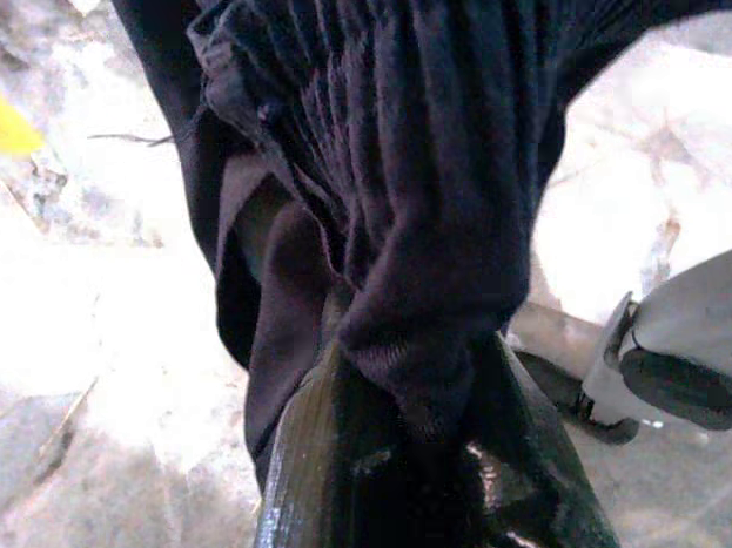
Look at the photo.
camera proximity the spot at (86, 185) vs the spot at (87, 430): spot at (87, 430)
camera proximity the spot at (578, 203) vs the spot at (670, 492): spot at (670, 492)
sensor-to-spot at (692, 182) distance (centimeters): 74
line length the spot at (692, 182) to the spot at (86, 185) (centimeters): 98
distance camera to the spot at (18, 374) (centimeters): 70
the spot at (33, 349) depth (from camera) (centimeters): 71
